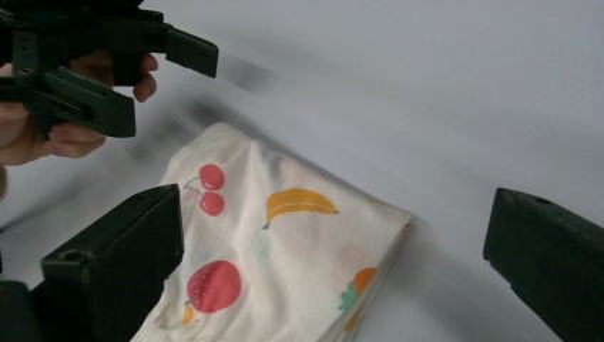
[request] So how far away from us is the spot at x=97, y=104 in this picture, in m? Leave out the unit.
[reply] 0.146
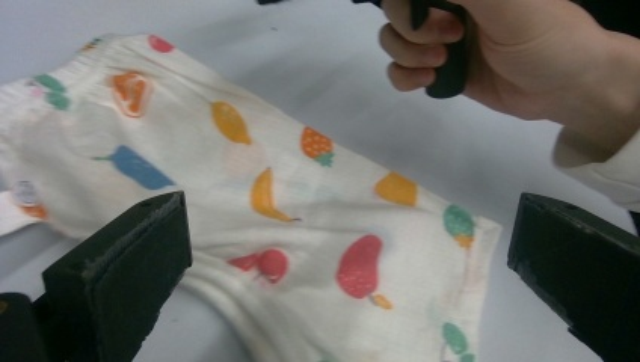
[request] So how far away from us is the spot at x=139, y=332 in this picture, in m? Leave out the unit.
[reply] 0.066
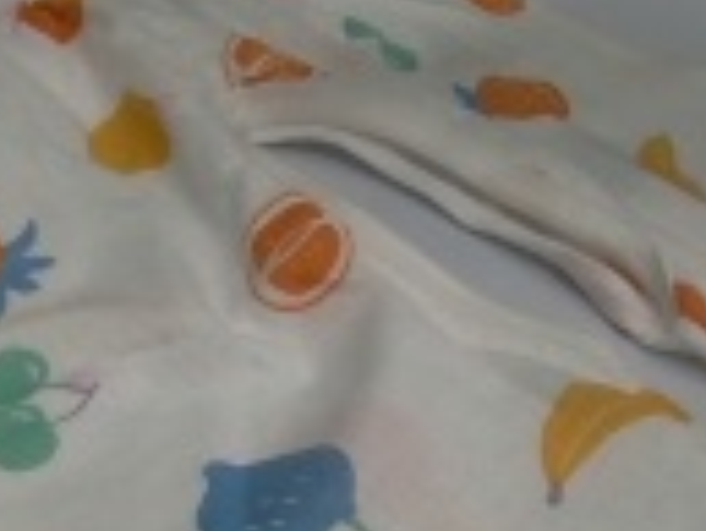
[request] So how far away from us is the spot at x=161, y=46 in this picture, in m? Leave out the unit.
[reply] 0.313
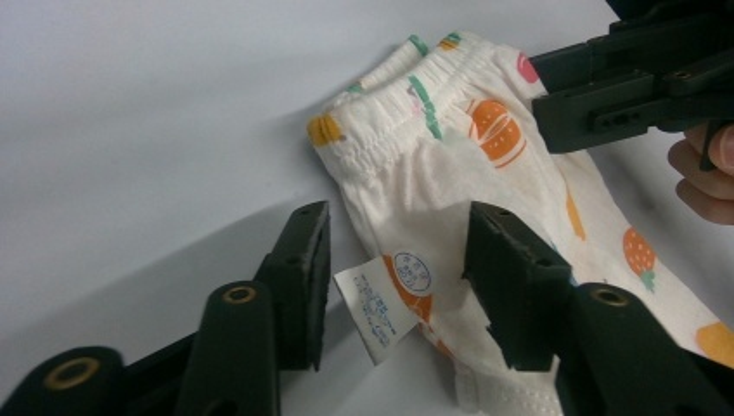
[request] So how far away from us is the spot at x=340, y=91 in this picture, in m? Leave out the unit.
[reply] 0.145
